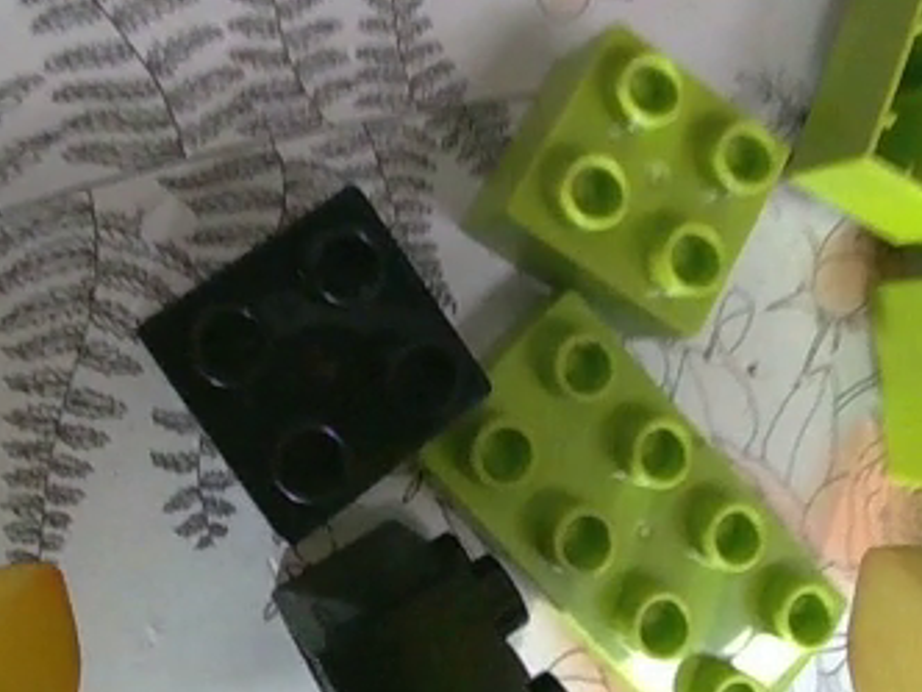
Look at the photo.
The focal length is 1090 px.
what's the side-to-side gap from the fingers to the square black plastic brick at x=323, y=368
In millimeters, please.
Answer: Left by 16 millimeters
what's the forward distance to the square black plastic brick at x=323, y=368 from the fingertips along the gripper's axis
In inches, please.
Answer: 1.5 inches
